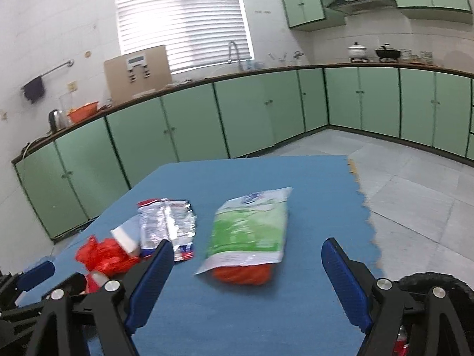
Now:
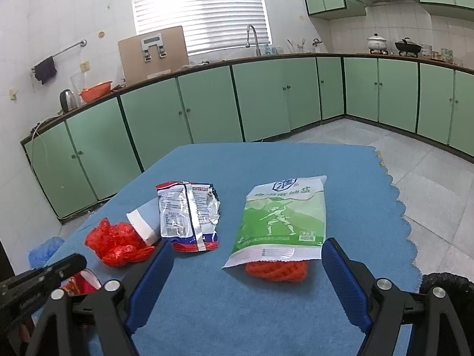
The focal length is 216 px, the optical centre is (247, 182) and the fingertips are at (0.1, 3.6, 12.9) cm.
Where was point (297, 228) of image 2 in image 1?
[258, 236]
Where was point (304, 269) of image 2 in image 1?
[263, 272]
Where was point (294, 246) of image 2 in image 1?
[254, 252]
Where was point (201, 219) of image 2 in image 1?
[179, 232]
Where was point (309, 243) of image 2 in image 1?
[268, 249]
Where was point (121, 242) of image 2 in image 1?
[108, 255]
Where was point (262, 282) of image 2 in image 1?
[226, 285]
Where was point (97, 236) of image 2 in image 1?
[86, 250]
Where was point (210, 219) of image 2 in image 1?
[187, 231]
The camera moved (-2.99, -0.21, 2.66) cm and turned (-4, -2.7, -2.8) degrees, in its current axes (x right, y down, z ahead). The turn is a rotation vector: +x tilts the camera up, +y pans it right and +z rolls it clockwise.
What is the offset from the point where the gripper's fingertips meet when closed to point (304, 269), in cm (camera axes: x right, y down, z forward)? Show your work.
Same point in image 1: (263, 272)
Lens distortion: too large to triangulate
Depth ≈ 18.2 cm
Right of the camera ≈ 5.2 cm
Down from the camera ≈ 8.0 cm
Offset = (right, down, depth) - fingertips = (5.2, 8.0, 18.2) - (0.1, 3.6, 12.9) = (5.1, 4.4, 5.3) cm
Would closing now pinch that exact spot? no
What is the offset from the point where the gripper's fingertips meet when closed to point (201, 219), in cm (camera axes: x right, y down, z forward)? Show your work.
Same point in image 1: (179, 232)
Lens distortion: too large to triangulate
Depth ≈ 28.9 cm
Right of the camera ≈ -6.3 cm
Down from the camera ≈ 5.0 cm
Offset = (right, down, depth) - fingertips = (-6.3, 5.0, 28.9) - (0.1, 3.6, 12.9) = (-6.4, 1.4, 16.0) cm
Would closing now pinch that exact spot? no
